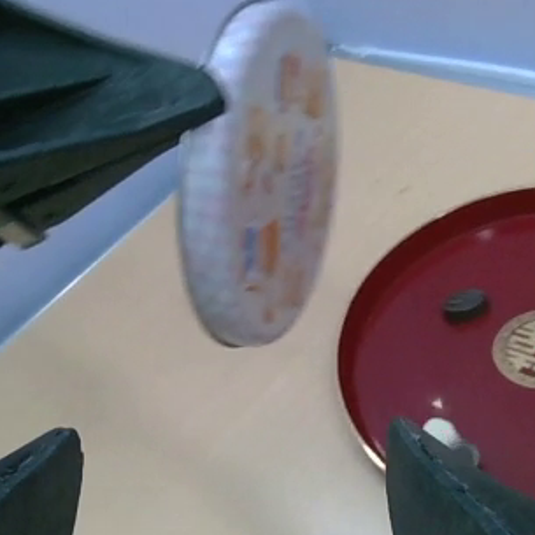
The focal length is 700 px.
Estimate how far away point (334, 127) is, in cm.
33.3
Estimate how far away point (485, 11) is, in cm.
69.2
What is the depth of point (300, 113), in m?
0.29
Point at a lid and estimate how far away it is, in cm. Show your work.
Location: (255, 172)
Edge pixels: (252, 347), (263, 3)
Apparent size = sqrt((263 - 252)^2 + (347 - 3)^2) = 344 px
True size: about 13.1 cm
Depth = focal length * true size / apparent size = 700 * 13.1 / 344 = 26.7 cm
